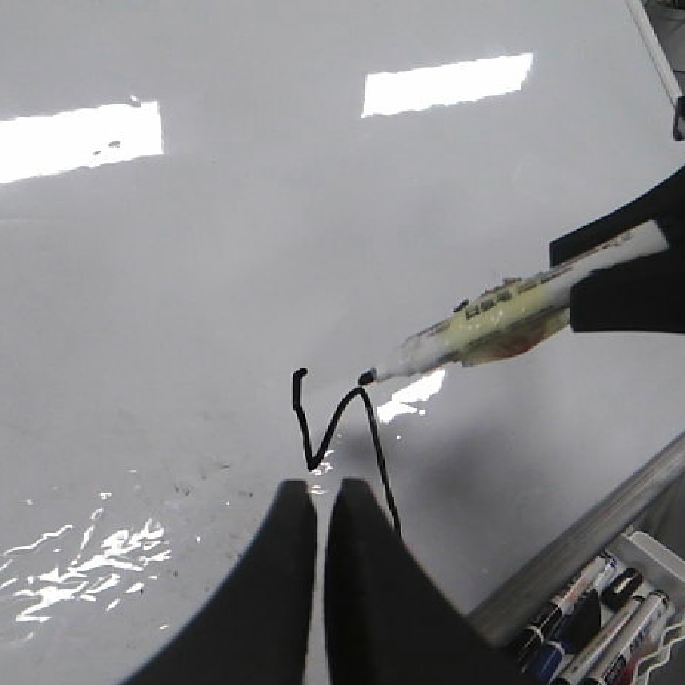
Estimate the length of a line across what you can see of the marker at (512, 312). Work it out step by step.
True size ≈ 2.7 cm
Opposite edges: (498, 286), (531, 347)
Size in the image = √((531 - 498)² + (347 - 286)²) = 69 px
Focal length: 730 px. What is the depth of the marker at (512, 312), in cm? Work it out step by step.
Depth = focal length × true size / size in the image = 730 × 2.7 / 69 = 28.6 cm
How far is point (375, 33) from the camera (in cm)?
40.4
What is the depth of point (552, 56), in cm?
50.3
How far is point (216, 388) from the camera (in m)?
0.29
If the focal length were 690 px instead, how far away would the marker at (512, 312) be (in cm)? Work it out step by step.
Depth = focal length × true size / size in the image = 690 × 2.7 / 69 = 27.0 cm
